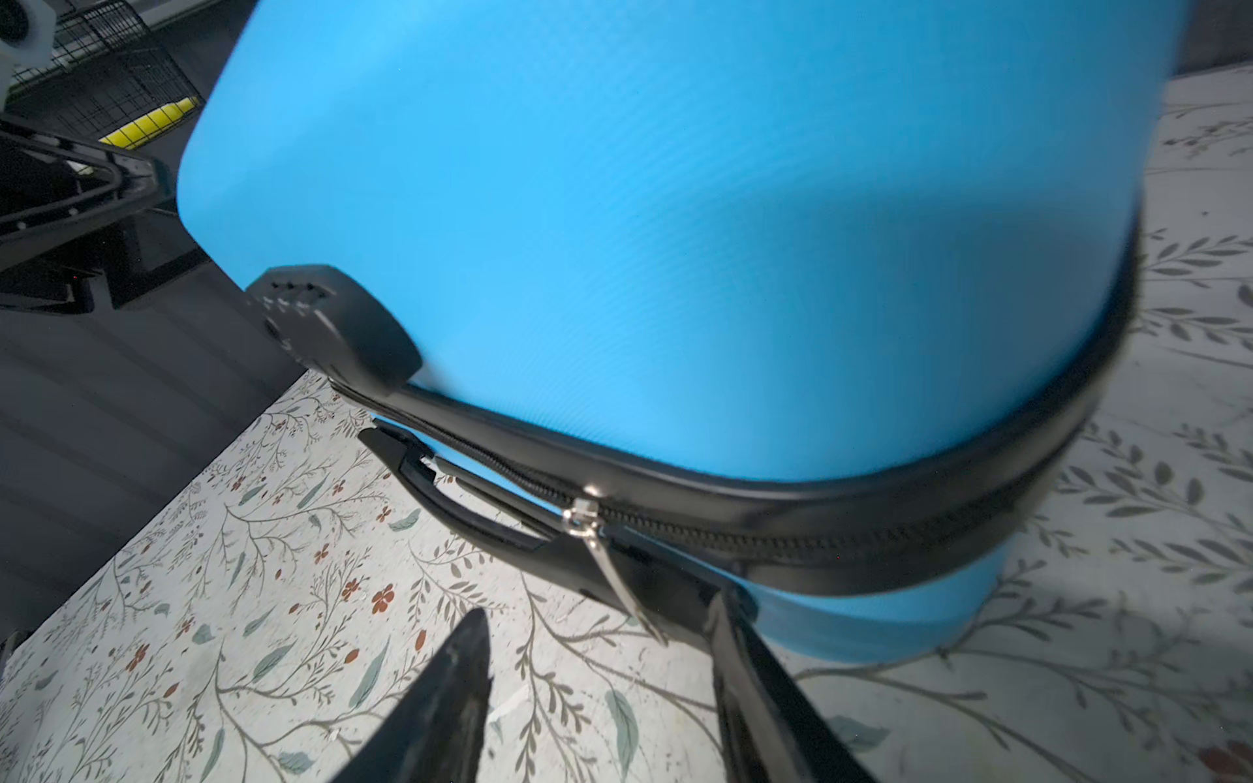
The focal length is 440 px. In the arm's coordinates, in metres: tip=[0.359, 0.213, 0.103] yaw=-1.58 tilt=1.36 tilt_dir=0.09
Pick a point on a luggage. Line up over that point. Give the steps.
Luggage: at (707, 270)
Going straight down, the gripper lands at: (711, 744)
Gap right in the image ≈ 0.043 m
Gap up in the image ≈ 0.006 m
Image right, in the arm's axes = (cos(yaw), sin(yaw)) = (cos(-1.58), sin(-1.58)) = (-0.009, -1.000)
Image up, in the arm's axes = (-sin(yaw), cos(yaw)) = (1.000, -0.009)
Move = gap right · image right + gap up · image up = 0.043 · (-0.009, -1.000) + 0.006 · (1.000, -0.009) = (0.006, -0.043) m
Goal = tip + move = (0.359, 0.213) + (0.006, -0.043) = (0.365, 0.170) m
Distance to move = √(0.006² + (-0.043)²) = 0.043 m
Lined up before the move (within 0.02 m)? 0.043 ≥ 0.02, so no
